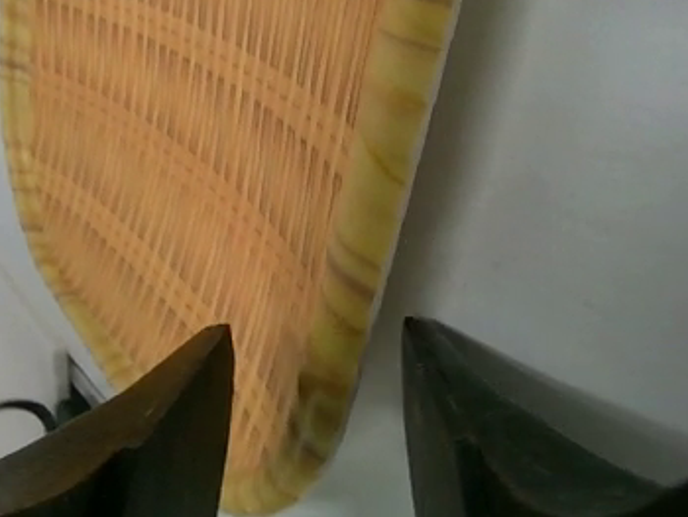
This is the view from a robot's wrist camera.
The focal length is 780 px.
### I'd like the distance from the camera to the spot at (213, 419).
12.2 centimeters

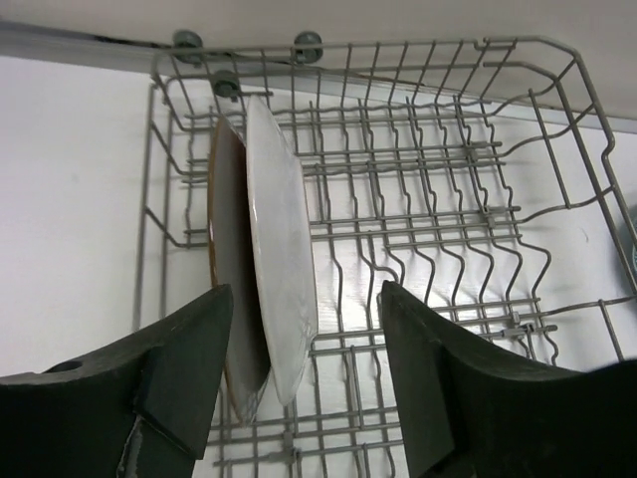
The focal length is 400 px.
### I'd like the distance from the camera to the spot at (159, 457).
8.4 centimeters

